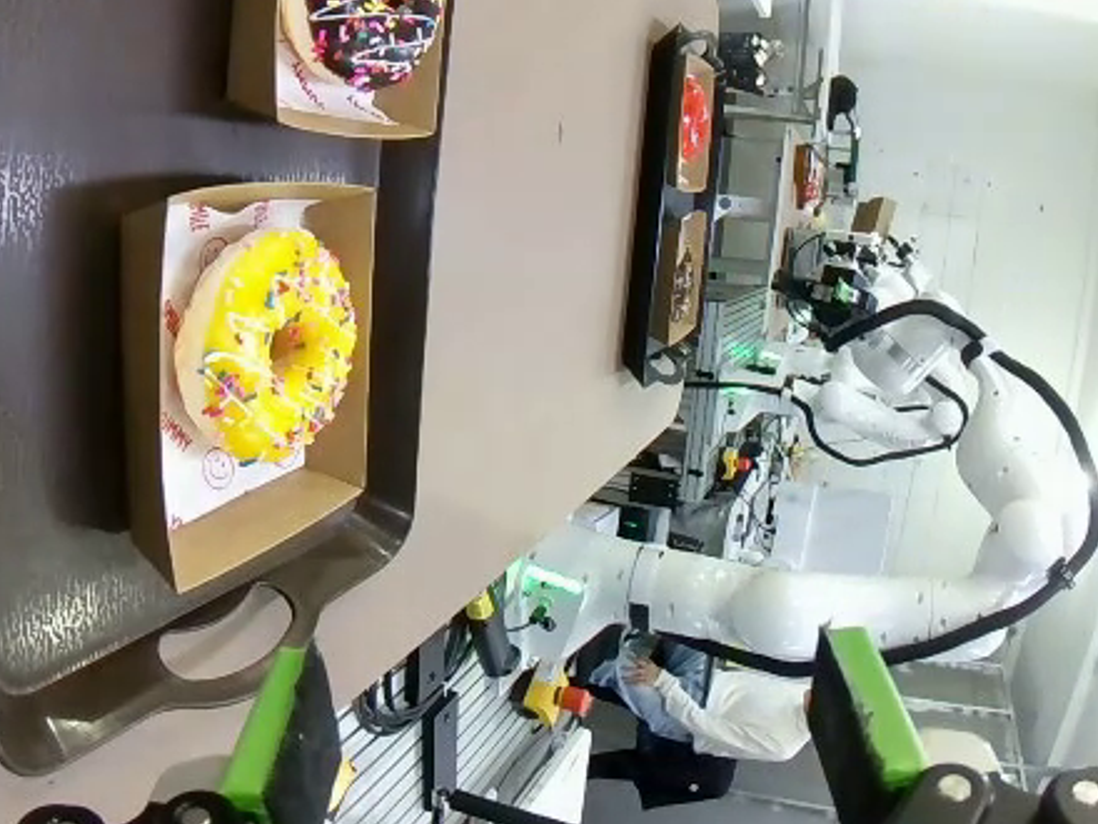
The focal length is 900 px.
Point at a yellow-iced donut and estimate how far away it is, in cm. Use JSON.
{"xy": [268, 338], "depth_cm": 33.2}
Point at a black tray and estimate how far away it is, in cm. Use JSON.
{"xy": [83, 113], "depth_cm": 27.0}
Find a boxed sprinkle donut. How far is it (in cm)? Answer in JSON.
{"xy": [340, 3], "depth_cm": 33.7}
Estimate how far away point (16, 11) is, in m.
0.23
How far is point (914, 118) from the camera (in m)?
4.51
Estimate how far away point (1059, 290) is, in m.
4.49
